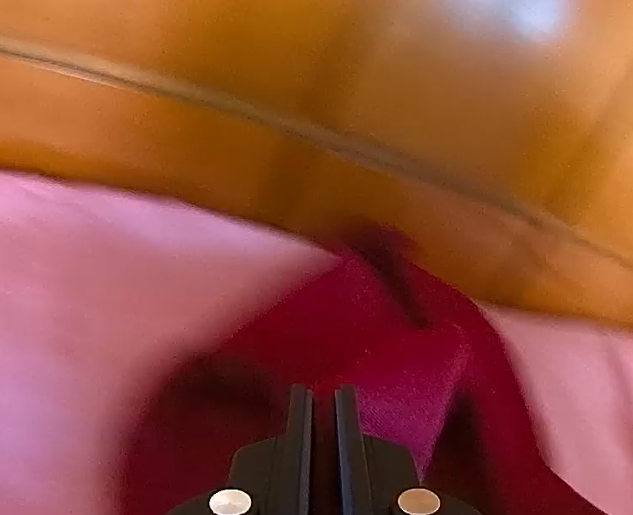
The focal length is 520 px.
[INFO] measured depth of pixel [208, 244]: 48.5 centimetres
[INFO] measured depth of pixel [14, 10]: 37.9 centimetres
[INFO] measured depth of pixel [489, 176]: 61.6 centimetres
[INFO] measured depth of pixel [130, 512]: 24.2 centimetres
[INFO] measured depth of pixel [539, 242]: 70.2 centimetres
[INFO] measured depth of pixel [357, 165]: 56.5 centimetres
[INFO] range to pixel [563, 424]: 47.8 centimetres
